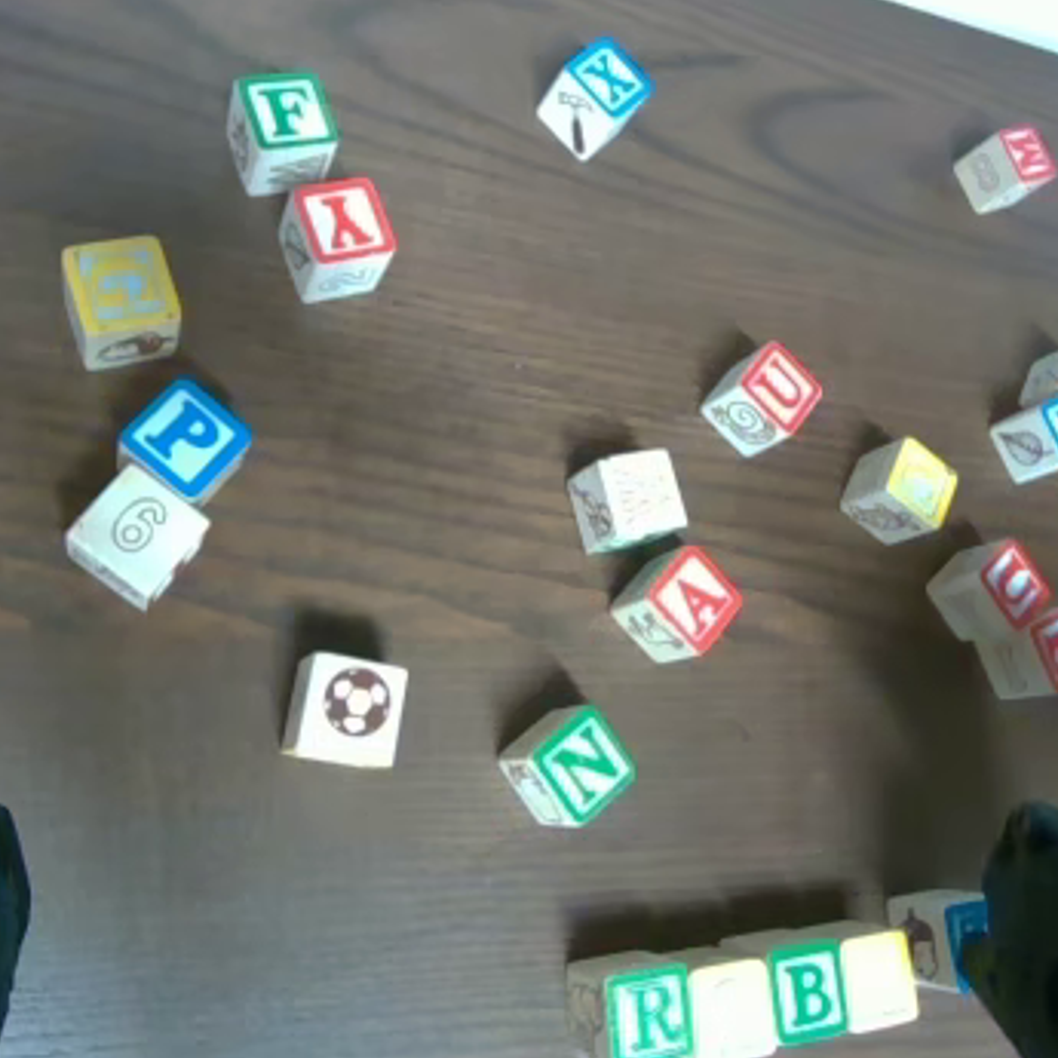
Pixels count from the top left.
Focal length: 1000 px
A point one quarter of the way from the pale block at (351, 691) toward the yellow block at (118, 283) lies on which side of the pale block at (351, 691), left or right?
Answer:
left
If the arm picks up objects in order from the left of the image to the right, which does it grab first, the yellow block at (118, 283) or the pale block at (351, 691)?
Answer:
the yellow block
